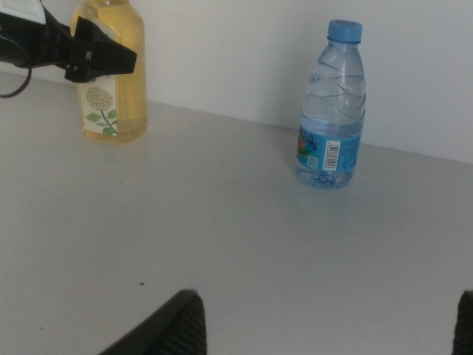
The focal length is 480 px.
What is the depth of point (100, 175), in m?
0.491
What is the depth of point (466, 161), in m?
0.632
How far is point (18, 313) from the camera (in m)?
0.314
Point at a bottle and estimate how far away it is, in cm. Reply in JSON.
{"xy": [333, 114], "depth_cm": 48.2}
